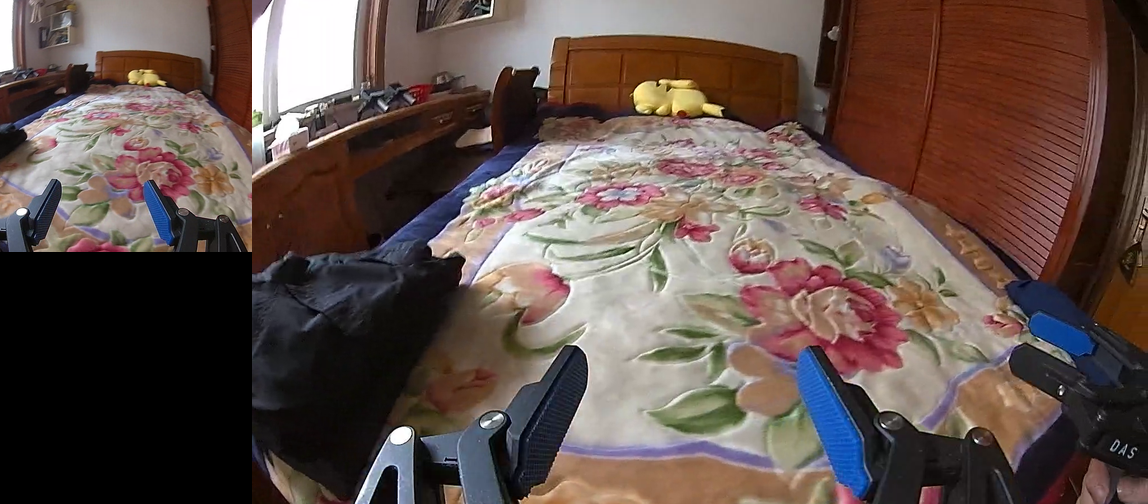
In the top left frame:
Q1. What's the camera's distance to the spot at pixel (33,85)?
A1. Roughly 1.40 meters.

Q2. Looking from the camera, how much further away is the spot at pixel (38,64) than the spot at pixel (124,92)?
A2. It's 0.39 meters farther away.

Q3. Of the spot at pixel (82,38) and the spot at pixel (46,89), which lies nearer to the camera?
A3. The spot at pixel (46,89) is closer.

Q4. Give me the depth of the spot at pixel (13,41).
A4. 1.35 meters or so.

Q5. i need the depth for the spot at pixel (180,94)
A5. 1.47 meters or so.

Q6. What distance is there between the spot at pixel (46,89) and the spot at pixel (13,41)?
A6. My estimate is 0.86 meters.

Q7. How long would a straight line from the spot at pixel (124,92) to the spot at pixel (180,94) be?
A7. Straight line: 0.56 meters.

